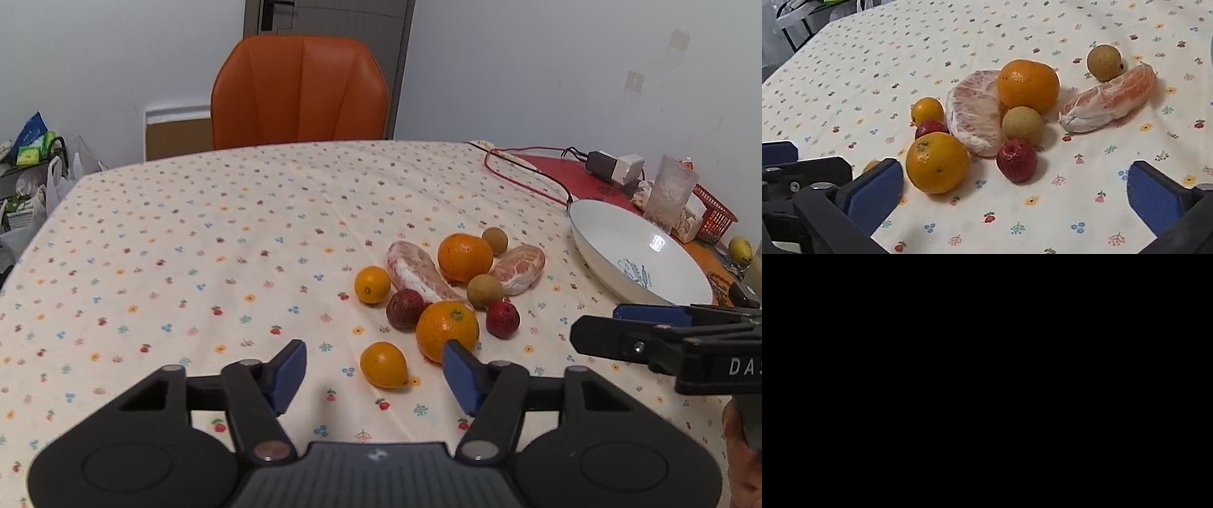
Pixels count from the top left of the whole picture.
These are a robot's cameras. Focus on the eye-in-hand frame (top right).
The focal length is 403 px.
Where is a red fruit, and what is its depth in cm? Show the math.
Location: (1018, 159)
Opposite edges: (999, 151), (1036, 172)
Apparent span = sqrt((1036 - 999)^2 + (172 - 151)^2) = 43 px
Real span: about 2.5 cm
Distance from the camera = focal length * real span / apparent span = 403 * 2.5 / 43 = 23.4 cm
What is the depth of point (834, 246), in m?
0.06
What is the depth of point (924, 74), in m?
0.39
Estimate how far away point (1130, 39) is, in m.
0.33
